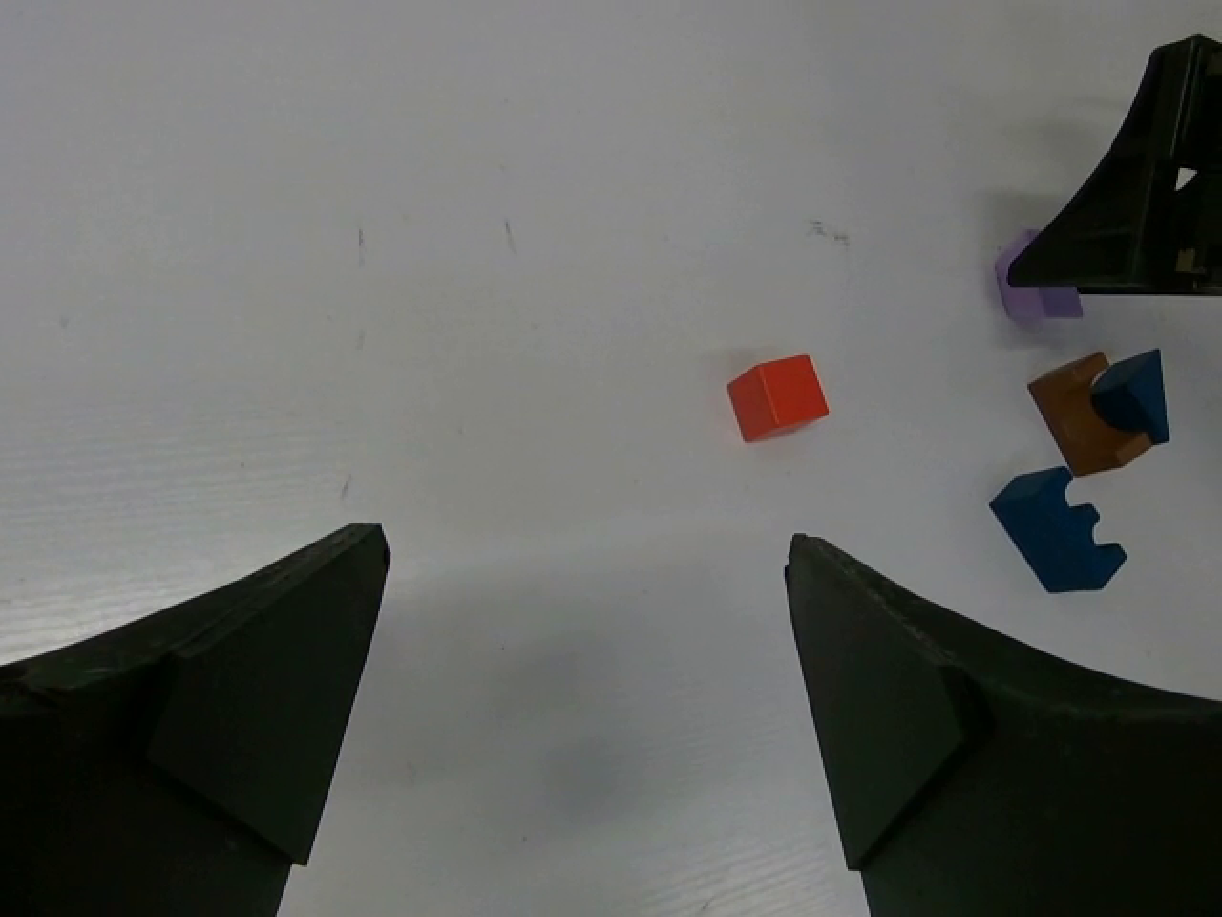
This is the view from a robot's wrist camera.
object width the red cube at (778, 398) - 4.1 centimetres
